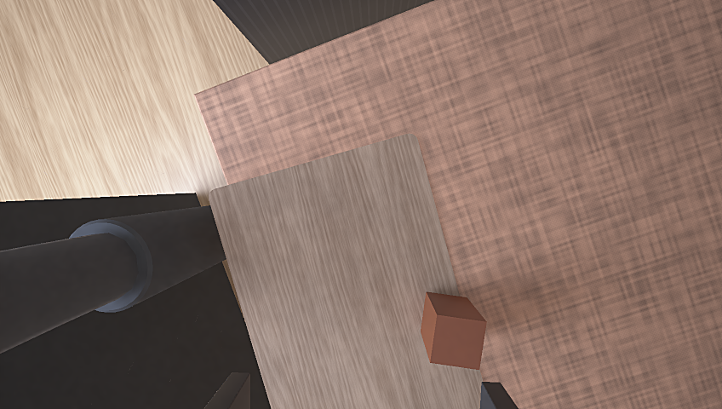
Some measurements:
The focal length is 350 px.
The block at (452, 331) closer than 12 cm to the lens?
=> No.
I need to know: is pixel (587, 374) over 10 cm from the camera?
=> Yes.
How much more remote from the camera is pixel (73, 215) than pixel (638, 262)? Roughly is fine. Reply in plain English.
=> Approximately 25 cm.
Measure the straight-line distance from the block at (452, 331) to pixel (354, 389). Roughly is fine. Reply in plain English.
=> They're about 13 cm apart.
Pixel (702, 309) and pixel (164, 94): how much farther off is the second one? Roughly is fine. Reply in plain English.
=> 65 cm more distance.
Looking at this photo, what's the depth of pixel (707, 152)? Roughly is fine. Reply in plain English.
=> The camera is 32 cm from pixel (707, 152).
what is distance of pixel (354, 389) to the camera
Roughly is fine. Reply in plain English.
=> About 35 cm from the camera.
